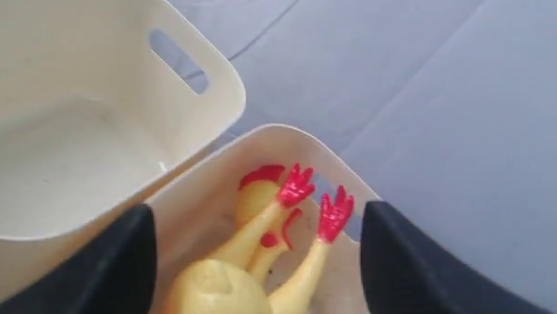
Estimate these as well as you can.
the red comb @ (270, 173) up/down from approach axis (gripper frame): down by 12.6 cm
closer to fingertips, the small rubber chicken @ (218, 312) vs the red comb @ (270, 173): the small rubber chicken
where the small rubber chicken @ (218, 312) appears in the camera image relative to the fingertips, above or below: below
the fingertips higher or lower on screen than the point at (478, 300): higher
